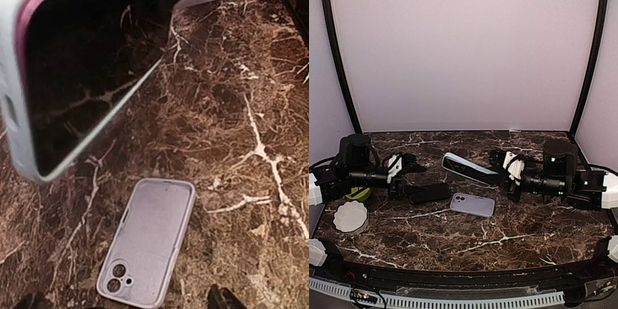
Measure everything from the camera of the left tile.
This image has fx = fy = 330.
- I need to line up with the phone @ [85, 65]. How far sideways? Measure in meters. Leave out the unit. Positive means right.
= -0.016
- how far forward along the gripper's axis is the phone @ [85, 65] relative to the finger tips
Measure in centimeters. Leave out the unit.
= 5.6
